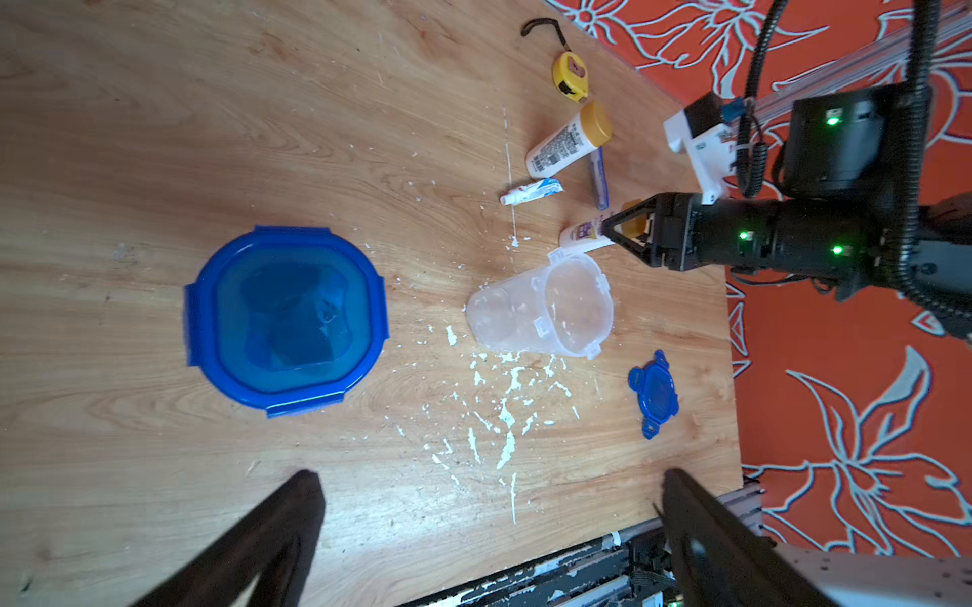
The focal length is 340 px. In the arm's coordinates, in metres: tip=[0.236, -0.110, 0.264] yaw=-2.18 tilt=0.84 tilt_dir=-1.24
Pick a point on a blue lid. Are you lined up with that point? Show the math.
Blue lid: pixel (285, 298)
Going straight down, the gripper lands at: (338, 400)
Offset right in the image: about -0.052 m
Offset up in the image: about 0.062 m
Image right, in the arm's axes = (cos(yaw), sin(yaw)) = (cos(-2.18), sin(-2.18)) = (-0.572, -0.820)
Image up, in the arm's axes = (-sin(yaw), cos(yaw)) = (0.820, -0.572)
Move = offset right * image right + offset up * image up = -0.052 * (-0.572, -0.820) + 0.062 * (0.820, -0.572) = (0.081, 0.007) m
Target = tip + move = (0.236, -0.110) + (0.081, 0.007) = (0.317, -0.103) m
Length of the move = sqrt(0.081^2 + 0.007^2) = 0.081 m
Lined up (within 0.02 m)? 0.081 >= 0.02, so no
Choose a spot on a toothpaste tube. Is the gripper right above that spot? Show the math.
Toothpaste tube: pixel (548, 186)
Going straight down, the gripper lands at: (338, 400)
Offset right in the image: about 0.233 m
Offset up in the image: about 0.241 m
Image right, in the arm's axes = (cos(yaw), sin(yaw)) = (cos(-2.18), sin(-2.18)) = (-0.572, -0.820)
Image up, in the arm's axes = (-sin(yaw), cos(yaw)) = (0.820, -0.572)
Move = offset right * image right + offset up * image up = 0.233 * (-0.572, -0.820) + 0.241 * (0.820, -0.572) = (0.064, -0.329) m
Target = tip + move = (0.236, -0.110) + (0.064, -0.329) = (0.300, -0.439) m
Length of the move = sqrt(0.064^2 + (-0.329)^2) = 0.335 m
Lined up (within 0.02 m)? 0.335 >= 0.02, so no
